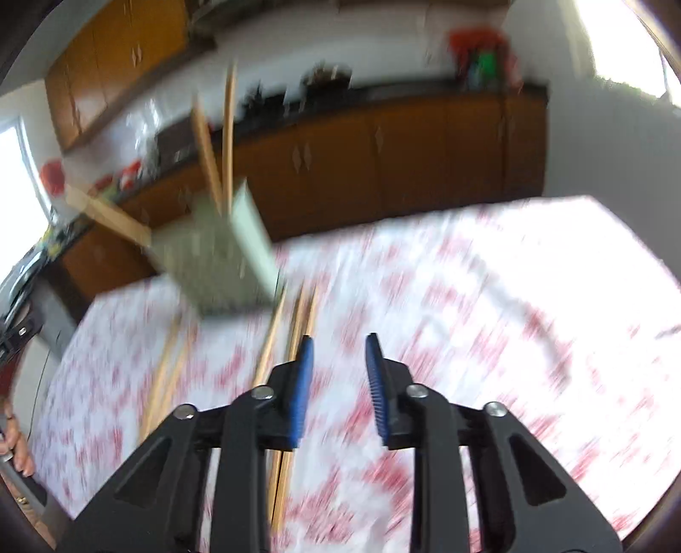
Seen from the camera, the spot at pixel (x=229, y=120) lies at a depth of 16.6 cm.
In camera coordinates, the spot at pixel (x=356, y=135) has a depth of 119.5 cm.
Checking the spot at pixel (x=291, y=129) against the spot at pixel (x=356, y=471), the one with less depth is the spot at pixel (x=356, y=471).
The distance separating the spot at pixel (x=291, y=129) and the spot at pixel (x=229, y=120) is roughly 117.9 cm.
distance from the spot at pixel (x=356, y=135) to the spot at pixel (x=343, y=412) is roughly 129.5 cm
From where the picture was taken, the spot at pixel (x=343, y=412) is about 19.9 cm away.
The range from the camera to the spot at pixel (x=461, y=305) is 25.6 cm.
